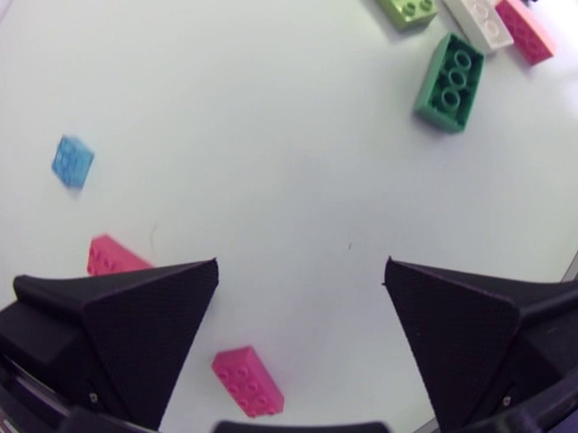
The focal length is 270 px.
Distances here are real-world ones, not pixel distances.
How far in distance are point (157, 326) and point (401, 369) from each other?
0.651 feet

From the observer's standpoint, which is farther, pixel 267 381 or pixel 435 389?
pixel 267 381

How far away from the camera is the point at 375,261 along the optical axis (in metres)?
0.17

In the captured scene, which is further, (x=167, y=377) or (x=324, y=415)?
(x=324, y=415)

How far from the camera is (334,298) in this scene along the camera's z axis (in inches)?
7.07

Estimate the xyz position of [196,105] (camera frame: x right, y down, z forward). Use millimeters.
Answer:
(-63, -74, 166)

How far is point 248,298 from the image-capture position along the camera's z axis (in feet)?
0.60

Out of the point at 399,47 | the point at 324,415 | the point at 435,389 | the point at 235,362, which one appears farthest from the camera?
the point at 324,415

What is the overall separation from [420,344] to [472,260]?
0.13m

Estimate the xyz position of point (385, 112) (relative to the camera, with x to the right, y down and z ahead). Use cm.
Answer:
(6.2, -6.6, 15.9)

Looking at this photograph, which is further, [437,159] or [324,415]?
[324,415]

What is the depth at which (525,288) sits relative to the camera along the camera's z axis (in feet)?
0.16

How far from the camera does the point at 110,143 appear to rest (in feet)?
0.57

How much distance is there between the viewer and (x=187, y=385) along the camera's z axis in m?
0.20

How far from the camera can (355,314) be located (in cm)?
18.0

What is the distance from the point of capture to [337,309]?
0.18 metres

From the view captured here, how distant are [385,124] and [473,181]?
0.08 m

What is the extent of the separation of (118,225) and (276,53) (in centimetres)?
17.2

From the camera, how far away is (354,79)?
0.514 ft

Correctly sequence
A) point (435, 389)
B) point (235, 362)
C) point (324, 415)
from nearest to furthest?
point (435, 389)
point (235, 362)
point (324, 415)

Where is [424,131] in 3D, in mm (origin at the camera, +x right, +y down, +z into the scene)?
(89, -55, 158)

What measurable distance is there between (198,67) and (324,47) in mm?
88

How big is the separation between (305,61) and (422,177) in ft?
0.35
